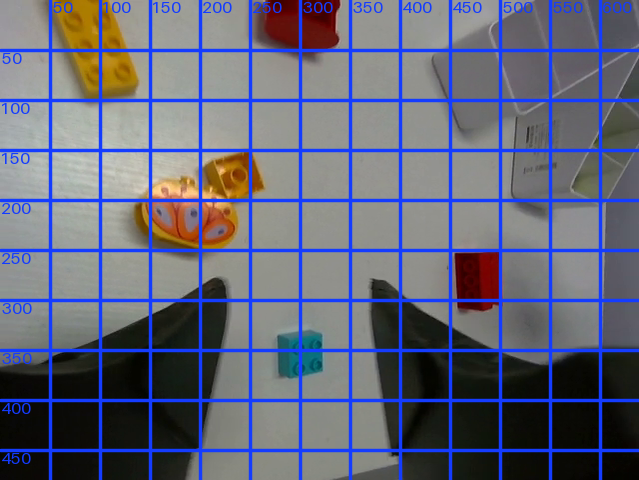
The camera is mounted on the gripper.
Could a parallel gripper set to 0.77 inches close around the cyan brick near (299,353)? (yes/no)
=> No.
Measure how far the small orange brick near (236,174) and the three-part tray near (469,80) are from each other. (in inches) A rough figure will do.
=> Around 11 inches.
